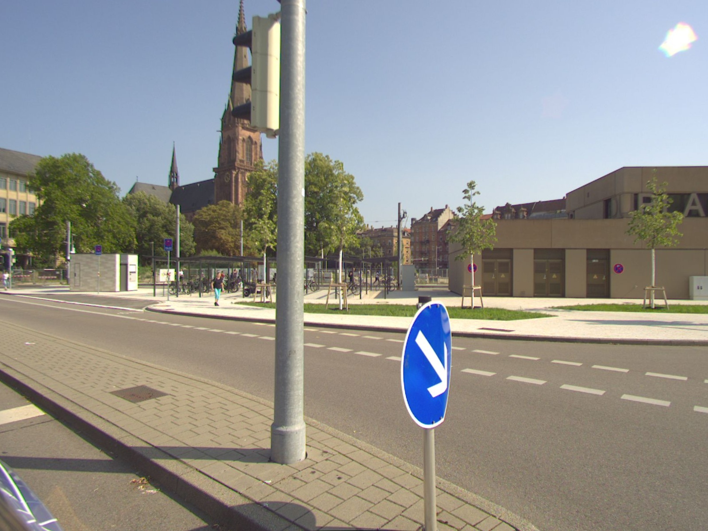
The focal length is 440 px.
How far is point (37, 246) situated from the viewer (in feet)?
233

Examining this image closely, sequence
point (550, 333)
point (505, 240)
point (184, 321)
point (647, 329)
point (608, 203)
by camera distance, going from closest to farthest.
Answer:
point (550, 333) < point (647, 329) < point (184, 321) < point (505, 240) < point (608, 203)

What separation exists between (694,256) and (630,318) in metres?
14.1

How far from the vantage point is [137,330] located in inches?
447

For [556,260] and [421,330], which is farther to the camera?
[556,260]

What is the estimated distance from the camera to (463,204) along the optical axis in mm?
19626

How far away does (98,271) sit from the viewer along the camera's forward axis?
110ft

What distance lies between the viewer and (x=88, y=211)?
7532 cm

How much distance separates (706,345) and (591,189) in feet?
74.6

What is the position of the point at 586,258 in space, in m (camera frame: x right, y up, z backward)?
(13.63, 0.38, -25.56)

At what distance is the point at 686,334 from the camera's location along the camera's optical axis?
10.6 m

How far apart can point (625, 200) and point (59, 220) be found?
75723mm

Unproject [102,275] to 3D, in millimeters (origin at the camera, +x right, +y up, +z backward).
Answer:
(-18816, -680, -33424)

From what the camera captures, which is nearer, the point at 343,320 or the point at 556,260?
the point at 343,320

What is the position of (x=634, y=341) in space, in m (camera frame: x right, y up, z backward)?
(6.24, -1.65, -9.69)

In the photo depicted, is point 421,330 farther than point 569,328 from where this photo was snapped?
No

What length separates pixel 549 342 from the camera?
9670mm

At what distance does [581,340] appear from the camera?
9.89m

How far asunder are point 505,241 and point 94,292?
29599 millimetres

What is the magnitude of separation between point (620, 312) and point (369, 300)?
43.5 feet

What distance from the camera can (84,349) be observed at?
745 cm

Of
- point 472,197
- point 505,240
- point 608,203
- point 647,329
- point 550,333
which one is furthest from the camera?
point 608,203

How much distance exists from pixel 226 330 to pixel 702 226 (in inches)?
1065
